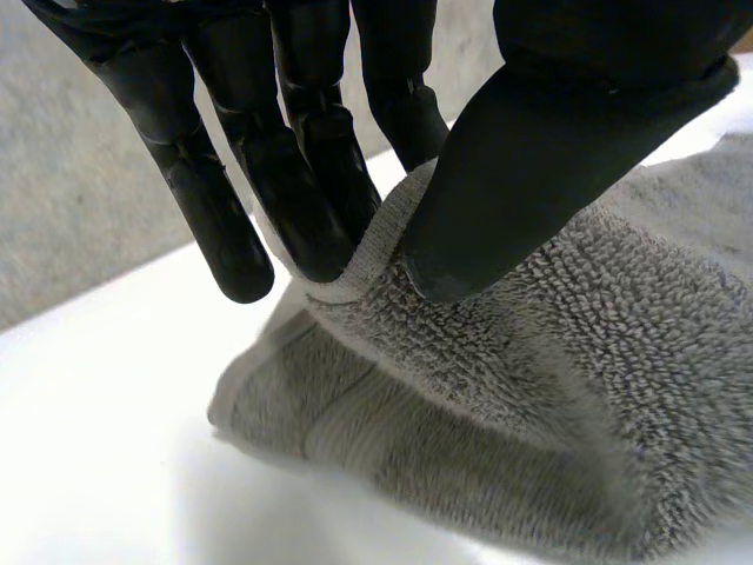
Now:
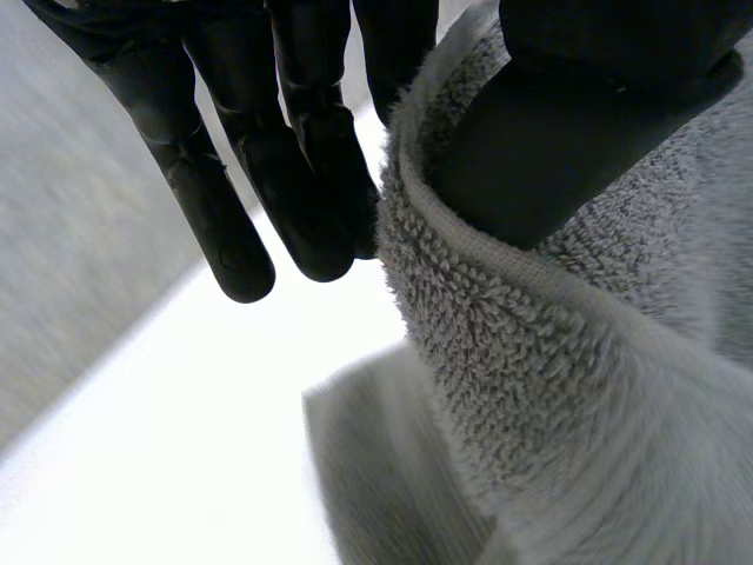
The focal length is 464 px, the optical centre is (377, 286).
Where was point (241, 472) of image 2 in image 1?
[173, 491]
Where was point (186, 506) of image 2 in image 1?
[81, 518]
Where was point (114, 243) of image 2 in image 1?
[118, 183]
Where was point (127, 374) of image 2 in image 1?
[78, 331]
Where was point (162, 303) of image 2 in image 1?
[148, 266]
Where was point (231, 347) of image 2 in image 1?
[210, 332]
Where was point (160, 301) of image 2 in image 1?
[146, 264]
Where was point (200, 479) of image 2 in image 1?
[115, 485]
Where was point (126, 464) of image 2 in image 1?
[29, 436]
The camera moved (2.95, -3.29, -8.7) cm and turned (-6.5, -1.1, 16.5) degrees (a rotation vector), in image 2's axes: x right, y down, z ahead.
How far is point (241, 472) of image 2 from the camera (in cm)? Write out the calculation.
Same point in image 1: (173, 491)
Lens distortion: small
With the camera's turn undone = (173, 491) rotated by (6.5, 1.1, -16.5) degrees = (248, 475)
Parallax in x = 248 − 241 = 7 px, too small to triangulate
Depth by eye ≈ 34.7 cm
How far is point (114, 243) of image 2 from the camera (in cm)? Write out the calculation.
Same point in image 1: (118, 183)
Lens distortion: small
With the camera's turn undone = (118, 183) rotated by (6.5, 1.1, -16.5) degrees = (98, 207)
Parallax in y = 207 − 243 = -36 px
Pixels from centre = 207 − 286 = -79 px
Depth = (focal length × move down − pixels from centre × move ahead) / parallax = (464 × (-3.29) − (-79) × (-8.7)) / (-36) = (-1526.56 − 687.3) / (-36) = -2213.86 / (-36) = 61.5 cm
